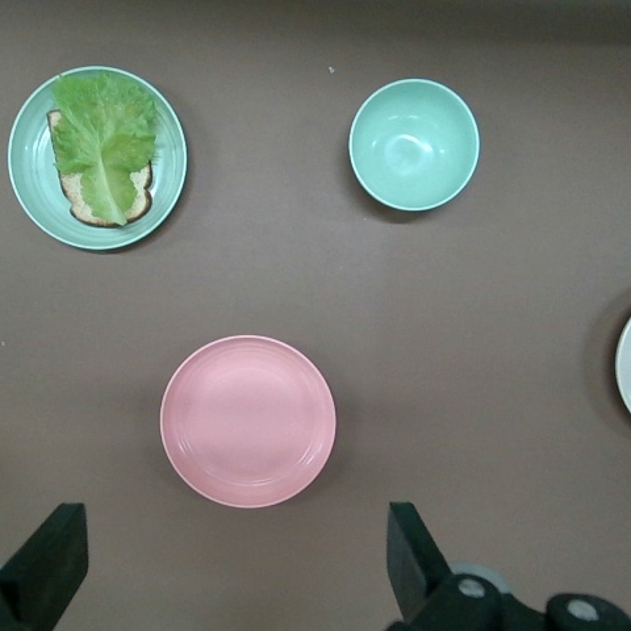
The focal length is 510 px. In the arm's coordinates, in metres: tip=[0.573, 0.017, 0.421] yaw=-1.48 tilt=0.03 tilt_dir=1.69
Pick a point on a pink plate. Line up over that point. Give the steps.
Pink plate: at (247, 404)
Going straight down, the gripper lands at: (272, 344)
Gap right in the image ≈ -0.032 m
Gap up in the image ≈ -0.071 m
Image right, in the arm's axes = (cos(yaw), sin(yaw)) = (cos(-1.48), sin(-1.48)) = (0.091, -0.996)
Image up, in the arm's axes = (-sin(yaw), cos(yaw)) = (0.996, 0.091)
Move = gap right × image right + gap up × image up = -0.032 × (0.091, -0.996) + (-0.071) × (0.996, 0.091) = (-0.074, 0.025) m
New position = tip + move = (0.573, 0.017) + (-0.074, 0.025) = (0.499, 0.042) m
Distance to move = √((-0.074)² + 0.025²) = 0.078 m
Lined up before the move (within 0.02 m)? 0.078 ≥ 0.02, so no
